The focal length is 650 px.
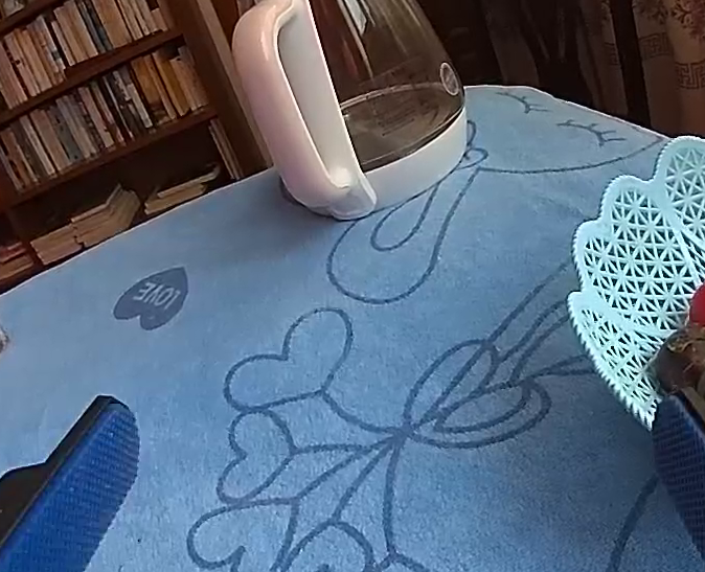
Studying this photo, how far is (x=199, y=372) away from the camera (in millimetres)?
356

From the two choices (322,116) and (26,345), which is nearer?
(322,116)

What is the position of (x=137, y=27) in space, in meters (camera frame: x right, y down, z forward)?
(-0.644, -0.741, 1.710)

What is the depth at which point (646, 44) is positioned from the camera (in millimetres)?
1098

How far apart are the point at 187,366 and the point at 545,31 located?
1.107 m

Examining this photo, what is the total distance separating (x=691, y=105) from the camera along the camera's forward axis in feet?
3.332

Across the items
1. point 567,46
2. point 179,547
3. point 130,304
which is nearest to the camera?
point 179,547

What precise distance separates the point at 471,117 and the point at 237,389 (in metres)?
0.307

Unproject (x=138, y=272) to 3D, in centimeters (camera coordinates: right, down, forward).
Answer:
(-17.2, -0.8, 49.8)

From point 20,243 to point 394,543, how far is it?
215.6cm

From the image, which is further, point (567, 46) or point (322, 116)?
point (567, 46)

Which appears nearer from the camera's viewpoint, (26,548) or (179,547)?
(26,548)

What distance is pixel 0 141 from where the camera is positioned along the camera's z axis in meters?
1.853

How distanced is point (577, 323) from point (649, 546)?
0.262 ft

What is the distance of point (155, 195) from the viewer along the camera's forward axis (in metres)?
2.034

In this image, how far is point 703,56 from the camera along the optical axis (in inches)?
37.62

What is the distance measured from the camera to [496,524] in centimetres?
21.5

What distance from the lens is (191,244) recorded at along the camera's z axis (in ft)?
1.649

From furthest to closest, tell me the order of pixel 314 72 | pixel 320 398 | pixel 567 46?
pixel 567 46 > pixel 314 72 > pixel 320 398

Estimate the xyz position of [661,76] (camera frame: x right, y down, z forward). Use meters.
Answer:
(0.601, -0.398, 1.101)

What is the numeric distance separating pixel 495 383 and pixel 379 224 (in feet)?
0.577

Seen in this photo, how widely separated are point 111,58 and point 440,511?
5.988ft

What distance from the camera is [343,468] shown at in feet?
0.861
